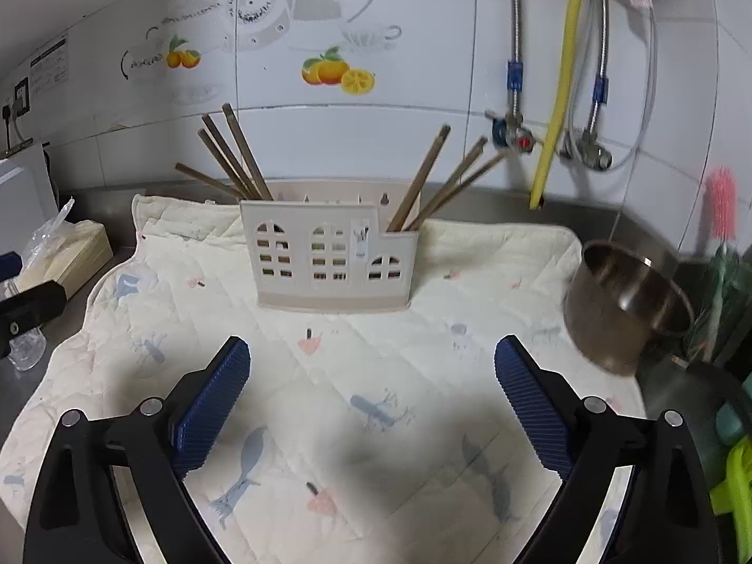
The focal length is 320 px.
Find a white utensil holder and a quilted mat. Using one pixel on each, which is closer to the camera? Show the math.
White utensil holder: at (331, 256), depth ≈ 34.7 cm
Quilted mat: at (317, 419), depth ≈ 26.0 cm
Compare the depths: 26.0 < 34.7
Answer: quilted mat
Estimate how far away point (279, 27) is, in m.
0.352
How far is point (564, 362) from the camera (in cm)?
31.0
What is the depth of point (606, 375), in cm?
28.5
